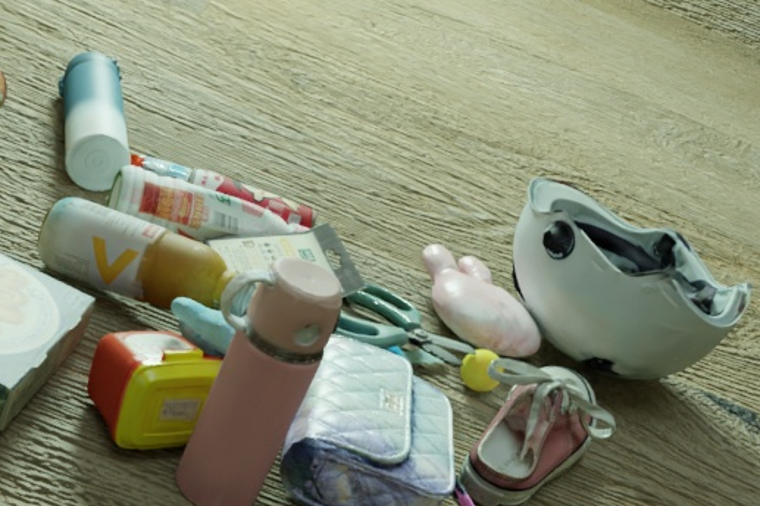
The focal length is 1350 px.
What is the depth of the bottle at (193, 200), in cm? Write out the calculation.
Endpoints: (118, 175), (300, 232)
Actual size: about 18.4 cm
Size in pixels = sqrt((300 - 118)^2 + (232 - 175)^2) = 191 px
Depth = focal length * actual size / size in pixels = 1350 * 18.4 / 191 = 130.1 cm
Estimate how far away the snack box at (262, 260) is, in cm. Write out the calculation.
Endpoints: (219, 302), (361, 274)
Actual size: about 13.4 cm
Size in pixels = sqrt((361 - 219)^2 + (302 - 274)^2) = 145 px
Depth = focal length * actual size / size in pixels = 1350 * 13.4 / 145 = 124.8 cm
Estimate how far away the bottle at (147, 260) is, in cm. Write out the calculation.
Endpoints: (41, 224), (222, 291)
Actual size: about 16.7 cm
Size in pixels = sqrt((222 - 41)^2 + (291 - 224)^2) = 193 px
Depth = focal length * actual size / size in pixels = 1350 * 16.7 / 193 = 116.8 cm
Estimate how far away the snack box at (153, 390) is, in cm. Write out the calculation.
Endpoints: (89, 370), (219, 370)
Actual size: about 9.9 cm
Size in pixels = 219 - 89 = 130 px
Depth = focal length * actual size / size in pixels = 1350 * 9.9 / 130 = 102.8 cm
